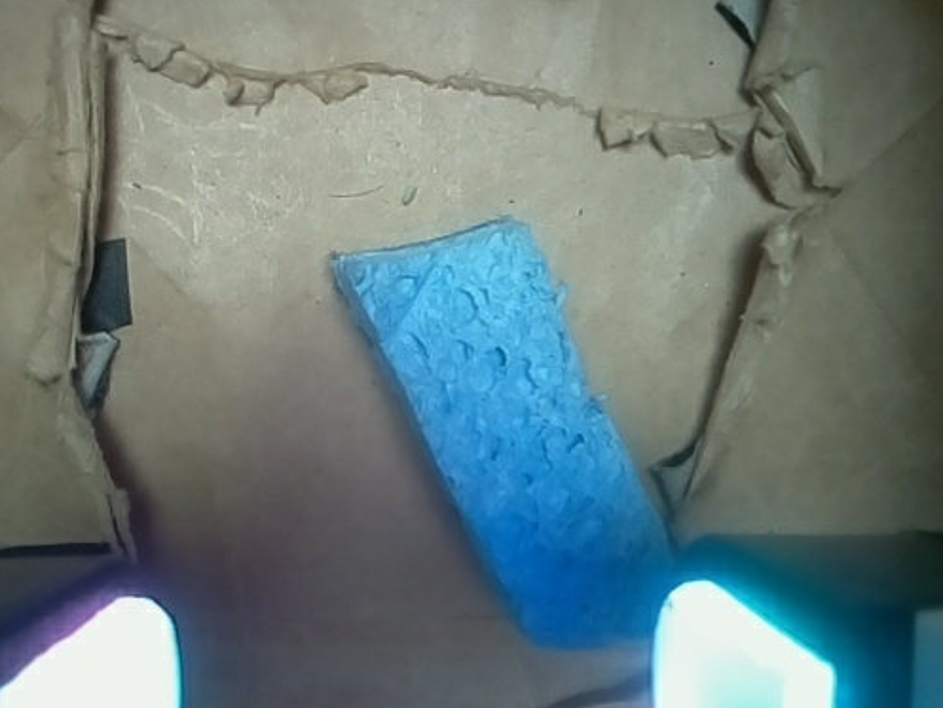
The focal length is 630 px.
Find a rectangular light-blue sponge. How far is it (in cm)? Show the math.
Location: (460, 312)
Edges: (426, 243), (629, 637)
Size in the image = sqrt((629 - 426)^2 + (637 - 243)^2) = 443 px
Actual size: about 6.4 cm
Distance from the camera = focal length * actual size / size in the image = 630 * 6.4 / 443 = 9.1 cm
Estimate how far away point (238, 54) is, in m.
0.093
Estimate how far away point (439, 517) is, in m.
0.103
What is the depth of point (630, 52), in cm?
9.6
